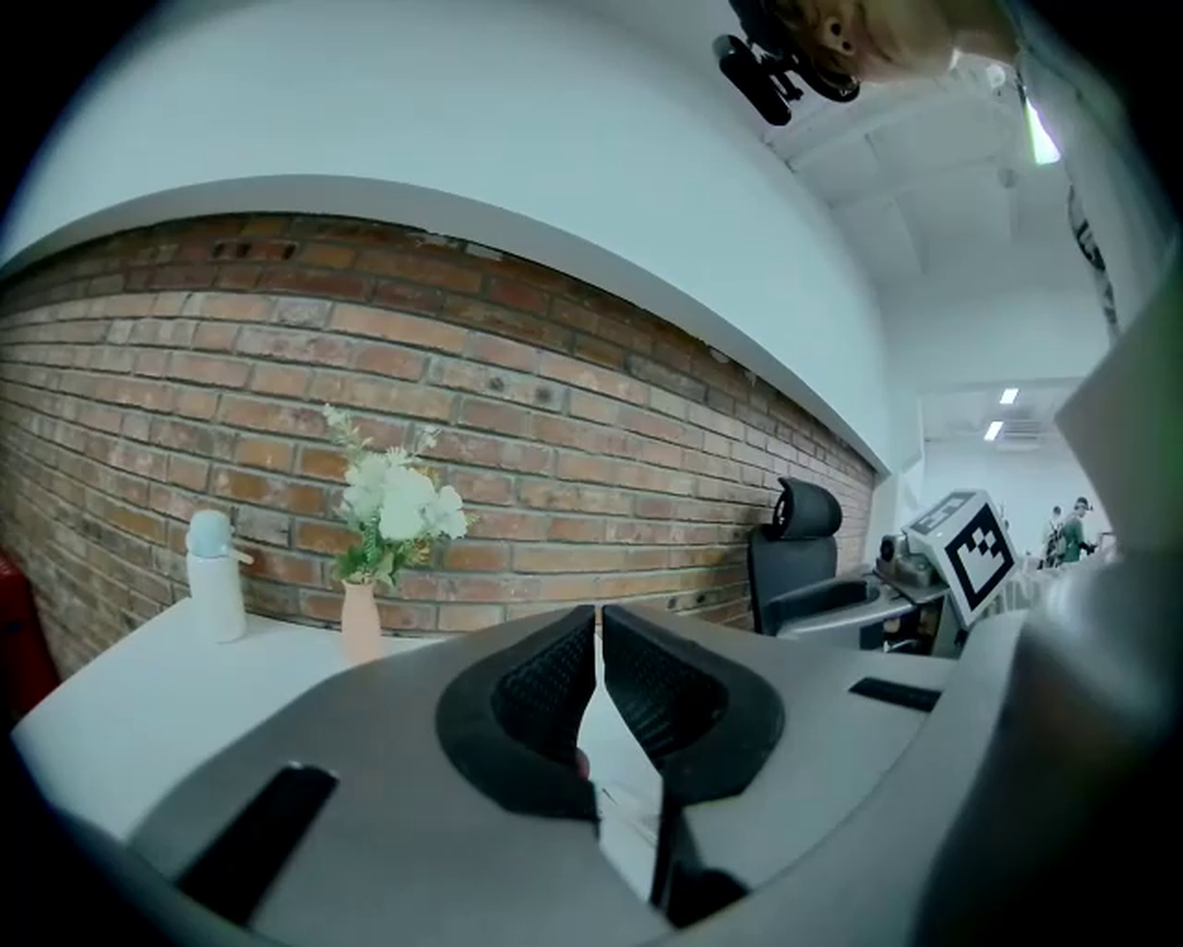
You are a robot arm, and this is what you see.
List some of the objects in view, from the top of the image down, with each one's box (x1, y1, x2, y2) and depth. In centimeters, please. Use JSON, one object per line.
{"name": "white flower bouquet", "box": [323, 405, 470, 586], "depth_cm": 22.1}
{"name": "black office chair", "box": [747, 477, 843, 636], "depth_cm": 66.7}
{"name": "pink vase", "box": [340, 583, 383, 664], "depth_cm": 28.9}

